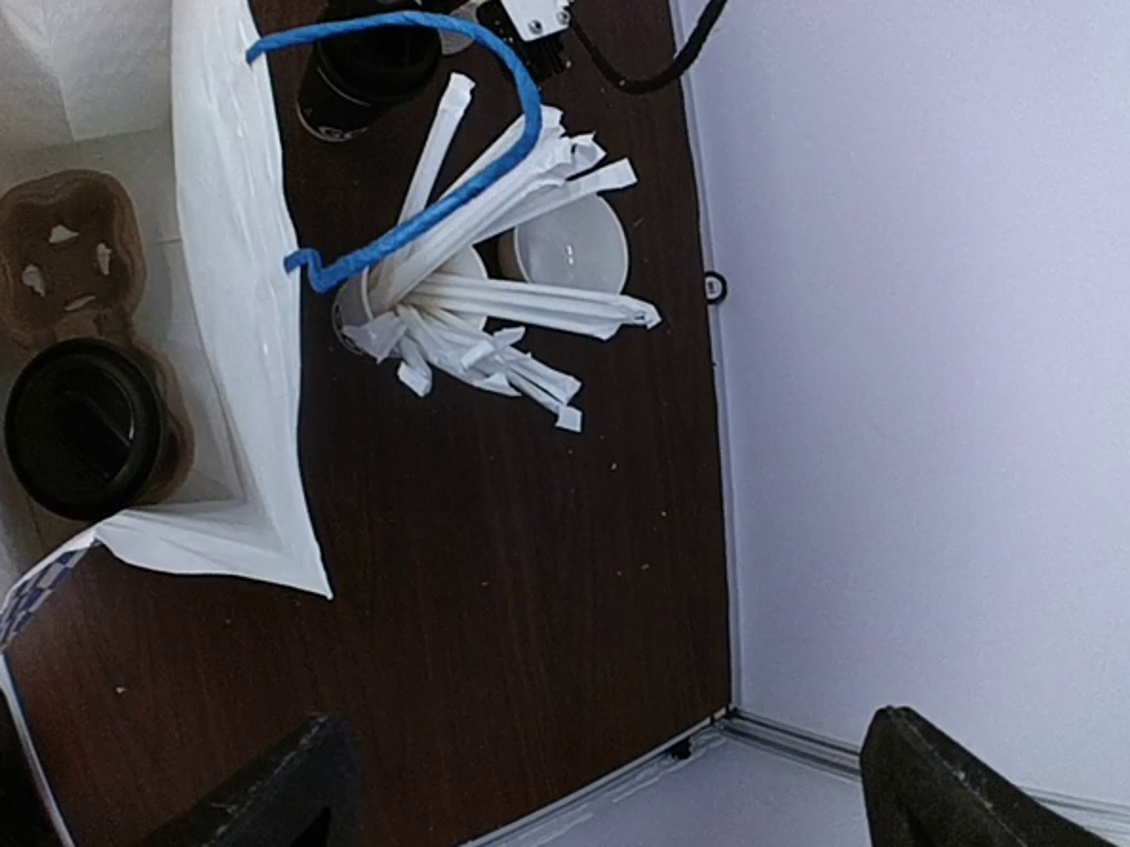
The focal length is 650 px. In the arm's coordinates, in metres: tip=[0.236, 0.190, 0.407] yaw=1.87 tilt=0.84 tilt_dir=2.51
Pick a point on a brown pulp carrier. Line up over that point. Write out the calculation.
Brown pulp carrier: pixel (59, 248)
Spot straight below the gripper: (223, 521)
Error right in the image ≈ -0.128 m
Error up in the image ≈ 0.180 m
Image right, in the arm's axes = (cos(yaw), sin(yaw)) = (cos(1.87), sin(1.87)) = (-0.295, 0.956)
Image up, in the arm's axes = (-sin(yaw), cos(yaw)) = (-0.956, -0.295)
Move = error right × image right + error up × image up = -0.128 × (-0.295, 0.956) + 0.180 × (-0.956, -0.295) = (-0.134, -0.175) m
Goal = tip + move = (0.236, 0.190) + (-0.134, -0.175) = (0.102, 0.015) m
Distance to move = √((-0.134)² + (-0.175)²) = 0.220 m
Lined up to begin with (within 0.02 m)? 0.220 ≥ 0.02, so no
